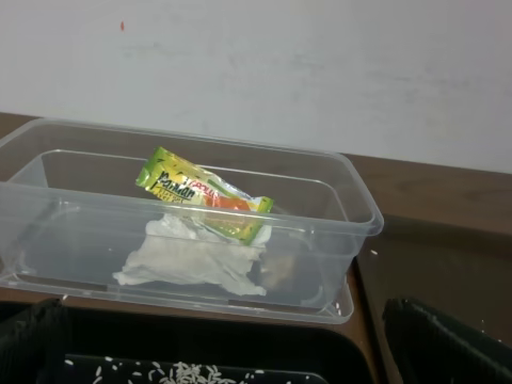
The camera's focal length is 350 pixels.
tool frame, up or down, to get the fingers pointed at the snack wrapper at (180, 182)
down
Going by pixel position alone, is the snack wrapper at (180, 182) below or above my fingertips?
above
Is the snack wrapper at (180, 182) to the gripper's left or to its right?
left
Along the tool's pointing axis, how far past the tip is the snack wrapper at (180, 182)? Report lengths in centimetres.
24.6
